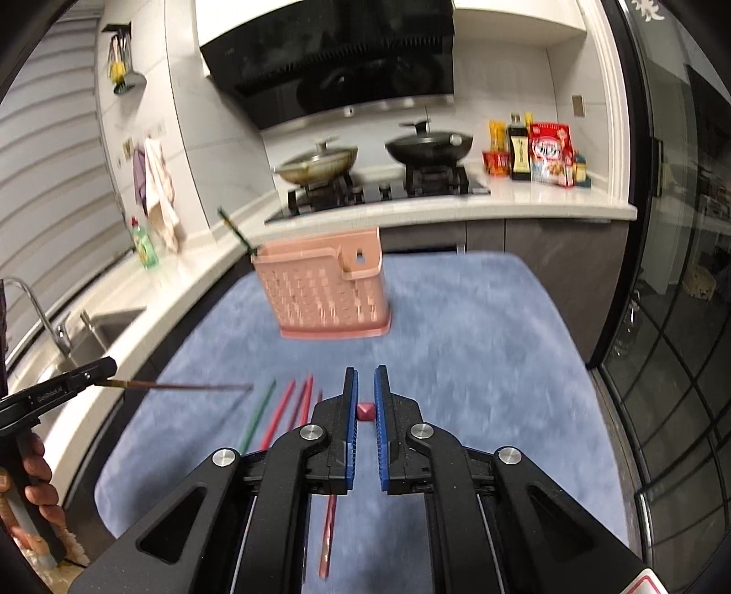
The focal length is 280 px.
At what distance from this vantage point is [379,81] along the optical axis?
34.08 inches

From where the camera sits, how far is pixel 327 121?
3.556 ft

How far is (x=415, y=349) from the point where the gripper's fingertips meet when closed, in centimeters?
26.5

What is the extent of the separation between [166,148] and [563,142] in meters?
1.390

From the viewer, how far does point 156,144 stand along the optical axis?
2.110ft

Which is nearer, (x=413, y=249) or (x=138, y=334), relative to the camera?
(x=138, y=334)

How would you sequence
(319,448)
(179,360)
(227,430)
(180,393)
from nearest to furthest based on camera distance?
(319,448)
(227,430)
(180,393)
(179,360)

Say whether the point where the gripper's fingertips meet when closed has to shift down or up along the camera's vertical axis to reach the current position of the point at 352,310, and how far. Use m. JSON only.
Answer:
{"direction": "up", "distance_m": 0.032}

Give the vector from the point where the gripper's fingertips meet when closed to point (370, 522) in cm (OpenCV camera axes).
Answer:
(0.2, 16.1, 7.6)

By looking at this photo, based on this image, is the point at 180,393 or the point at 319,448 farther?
the point at 180,393

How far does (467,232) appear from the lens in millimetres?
752

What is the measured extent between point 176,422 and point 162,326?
26.4cm

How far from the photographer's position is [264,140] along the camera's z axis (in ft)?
3.774

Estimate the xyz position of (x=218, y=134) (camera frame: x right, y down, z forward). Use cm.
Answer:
(-57.0, -66.4, 82.5)

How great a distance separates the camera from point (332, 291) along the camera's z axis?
391mm

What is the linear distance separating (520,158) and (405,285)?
76.9cm

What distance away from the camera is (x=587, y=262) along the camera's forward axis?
28.74 inches

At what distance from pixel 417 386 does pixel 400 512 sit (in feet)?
0.510

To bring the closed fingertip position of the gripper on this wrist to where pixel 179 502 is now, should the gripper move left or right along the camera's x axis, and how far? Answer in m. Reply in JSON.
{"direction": "left", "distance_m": 0.043}

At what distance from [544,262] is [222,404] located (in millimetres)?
913

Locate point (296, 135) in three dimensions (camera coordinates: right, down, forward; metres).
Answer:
(-0.336, -0.810, 1.132)

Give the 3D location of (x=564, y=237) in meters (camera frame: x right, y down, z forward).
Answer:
(0.605, -0.216, 0.701)

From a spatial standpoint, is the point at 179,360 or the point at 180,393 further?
the point at 179,360

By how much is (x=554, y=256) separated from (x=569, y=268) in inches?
3.28

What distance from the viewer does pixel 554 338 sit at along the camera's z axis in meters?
0.342

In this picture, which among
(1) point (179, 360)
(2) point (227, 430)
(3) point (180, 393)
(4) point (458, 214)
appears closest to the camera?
(2) point (227, 430)

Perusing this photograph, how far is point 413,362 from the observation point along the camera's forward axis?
36.6cm
